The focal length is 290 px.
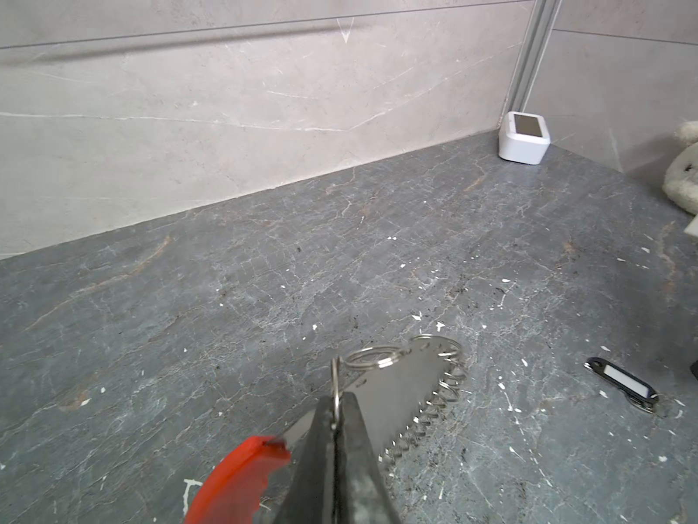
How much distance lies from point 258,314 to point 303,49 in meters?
0.386

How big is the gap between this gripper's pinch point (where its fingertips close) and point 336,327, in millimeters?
221

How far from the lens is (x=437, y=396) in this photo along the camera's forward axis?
26.6cm

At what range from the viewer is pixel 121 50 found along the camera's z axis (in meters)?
0.351

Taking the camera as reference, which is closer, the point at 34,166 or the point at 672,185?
the point at 34,166

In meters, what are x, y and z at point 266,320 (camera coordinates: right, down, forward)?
(-0.092, 0.060, 0.324)

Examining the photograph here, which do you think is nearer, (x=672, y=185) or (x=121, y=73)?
(x=121, y=73)

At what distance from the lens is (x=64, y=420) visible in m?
0.251

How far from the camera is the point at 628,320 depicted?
0.324 m

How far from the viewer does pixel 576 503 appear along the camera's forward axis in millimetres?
217

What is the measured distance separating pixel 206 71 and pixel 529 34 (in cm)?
67.1

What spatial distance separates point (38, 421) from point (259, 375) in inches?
7.50

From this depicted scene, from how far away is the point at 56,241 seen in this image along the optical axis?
1.413ft

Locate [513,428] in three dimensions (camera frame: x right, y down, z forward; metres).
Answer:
(0.134, 0.126, 0.249)

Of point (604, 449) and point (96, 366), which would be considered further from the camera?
point (96, 366)

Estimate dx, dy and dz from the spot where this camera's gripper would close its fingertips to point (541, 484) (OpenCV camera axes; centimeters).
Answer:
(14.3, 10.4, 12.7)

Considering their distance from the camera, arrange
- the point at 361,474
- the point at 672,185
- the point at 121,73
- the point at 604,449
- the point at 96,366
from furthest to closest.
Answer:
the point at 672,185 > the point at 121,73 > the point at 96,366 > the point at 604,449 > the point at 361,474

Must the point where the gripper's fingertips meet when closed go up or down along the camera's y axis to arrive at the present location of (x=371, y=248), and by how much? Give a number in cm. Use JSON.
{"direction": "up", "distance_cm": 6.5}

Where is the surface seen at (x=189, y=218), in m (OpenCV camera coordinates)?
(-0.258, -0.066, 0.459)

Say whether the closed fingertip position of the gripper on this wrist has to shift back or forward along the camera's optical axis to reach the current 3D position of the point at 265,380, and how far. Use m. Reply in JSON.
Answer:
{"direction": "forward", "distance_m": 0.179}

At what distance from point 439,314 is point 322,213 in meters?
0.236

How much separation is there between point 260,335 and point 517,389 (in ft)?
0.820

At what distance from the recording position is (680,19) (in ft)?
1.577

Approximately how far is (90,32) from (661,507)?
68.1 centimetres

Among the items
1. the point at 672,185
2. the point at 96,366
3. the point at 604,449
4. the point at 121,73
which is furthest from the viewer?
the point at 672,185

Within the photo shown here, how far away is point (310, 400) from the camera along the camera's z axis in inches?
10.40

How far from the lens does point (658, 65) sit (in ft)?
1.700
